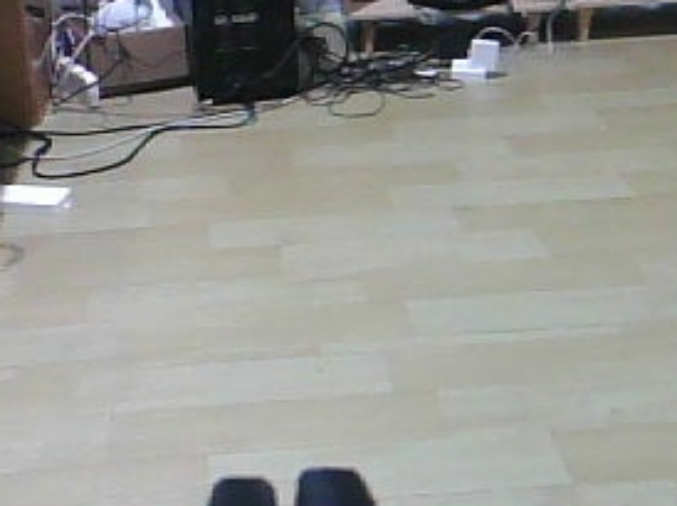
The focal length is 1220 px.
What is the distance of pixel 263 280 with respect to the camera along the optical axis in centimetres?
213.5

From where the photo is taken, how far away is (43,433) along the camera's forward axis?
1727 millimetres

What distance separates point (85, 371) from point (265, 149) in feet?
3.088

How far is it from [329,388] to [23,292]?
2.056 feet

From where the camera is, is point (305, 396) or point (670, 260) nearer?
point (305, 396)

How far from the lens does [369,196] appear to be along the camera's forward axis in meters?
2.452

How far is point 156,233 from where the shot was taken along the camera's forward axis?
7.595ft

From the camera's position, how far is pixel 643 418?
1738 mm

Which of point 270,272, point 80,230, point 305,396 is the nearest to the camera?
point 305,396

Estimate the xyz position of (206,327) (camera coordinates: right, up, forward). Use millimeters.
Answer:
(-215, -122, 1992)

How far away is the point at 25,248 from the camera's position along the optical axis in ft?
7.450

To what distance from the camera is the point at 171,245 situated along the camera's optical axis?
2268 millimetres

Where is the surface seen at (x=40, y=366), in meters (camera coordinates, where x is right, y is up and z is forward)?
(-0.462, -0.178, 1.889)

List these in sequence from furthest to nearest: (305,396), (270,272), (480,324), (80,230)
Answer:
(80,230), (270,272), (480,324), (305,396)

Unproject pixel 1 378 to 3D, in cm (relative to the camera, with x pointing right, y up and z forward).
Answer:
(-51.7, -19.4, 186.2)

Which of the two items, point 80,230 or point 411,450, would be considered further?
point 80,230

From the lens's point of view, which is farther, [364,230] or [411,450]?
[364,230]

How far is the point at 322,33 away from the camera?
11.333ft

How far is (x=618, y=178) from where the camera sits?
2504 millimetres

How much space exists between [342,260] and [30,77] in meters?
1.046

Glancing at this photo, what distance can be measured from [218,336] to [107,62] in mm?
1240

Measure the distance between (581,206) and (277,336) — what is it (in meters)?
0.748

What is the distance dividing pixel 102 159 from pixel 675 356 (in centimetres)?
134.3
